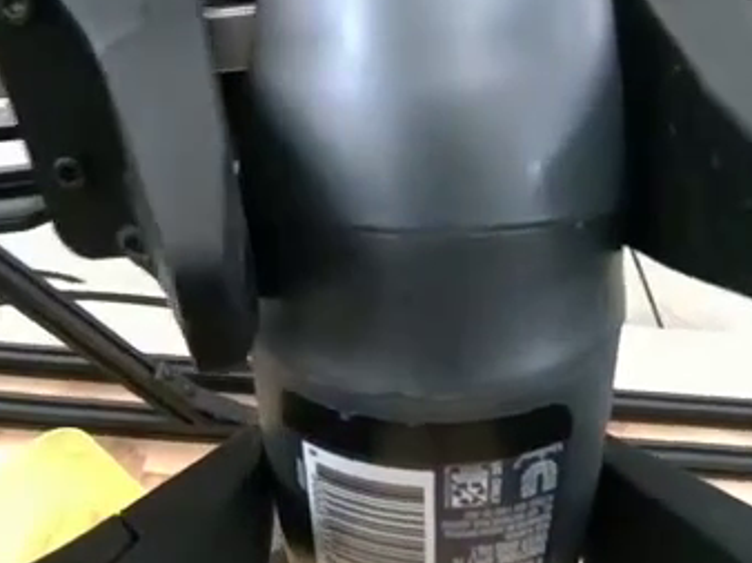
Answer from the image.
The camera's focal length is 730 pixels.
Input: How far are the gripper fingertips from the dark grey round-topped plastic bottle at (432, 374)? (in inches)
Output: 1.6 in.
